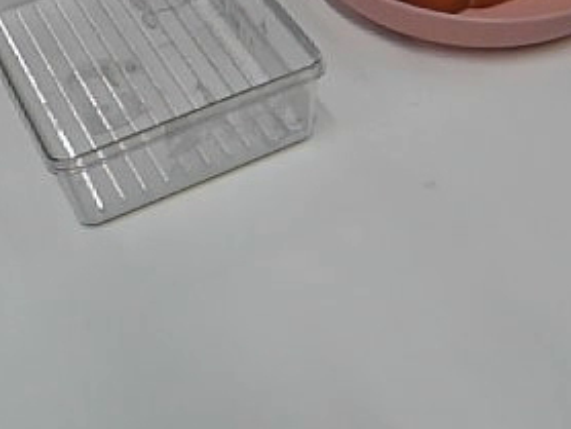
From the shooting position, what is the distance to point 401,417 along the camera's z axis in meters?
0.40

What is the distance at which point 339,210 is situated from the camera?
18.40 inches

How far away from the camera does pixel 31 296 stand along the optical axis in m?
0.45

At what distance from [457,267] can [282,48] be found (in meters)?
0.14

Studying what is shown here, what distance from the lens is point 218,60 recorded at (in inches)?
21.20

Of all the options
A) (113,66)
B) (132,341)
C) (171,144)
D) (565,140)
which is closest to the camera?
(132,341)

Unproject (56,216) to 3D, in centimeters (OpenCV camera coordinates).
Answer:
(-10.6, 0.1, 47.4)

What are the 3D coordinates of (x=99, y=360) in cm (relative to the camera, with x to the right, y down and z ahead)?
(-7.6, 6.0, 42.1)

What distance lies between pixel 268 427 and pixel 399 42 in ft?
0.78

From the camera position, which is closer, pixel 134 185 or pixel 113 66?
pixel 134 185

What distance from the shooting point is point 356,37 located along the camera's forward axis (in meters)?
0.55

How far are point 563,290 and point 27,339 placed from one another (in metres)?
0.23

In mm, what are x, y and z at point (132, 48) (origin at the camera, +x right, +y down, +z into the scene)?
(-82, -90, 548)

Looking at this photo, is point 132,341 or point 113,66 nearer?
point 132,341

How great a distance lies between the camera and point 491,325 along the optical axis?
0.42 meters

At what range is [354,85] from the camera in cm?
52.2

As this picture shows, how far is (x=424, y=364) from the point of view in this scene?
0.41 m

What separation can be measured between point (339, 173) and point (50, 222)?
13.7cm

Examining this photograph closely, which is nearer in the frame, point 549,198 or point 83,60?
point 549,198

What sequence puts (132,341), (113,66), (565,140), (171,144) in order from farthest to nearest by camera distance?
(113,66) > (565,140) > (171,144) > (132,341)

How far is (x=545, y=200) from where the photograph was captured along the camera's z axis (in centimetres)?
46.6

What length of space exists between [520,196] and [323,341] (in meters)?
0.12

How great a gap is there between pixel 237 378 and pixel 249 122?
0.412 ft
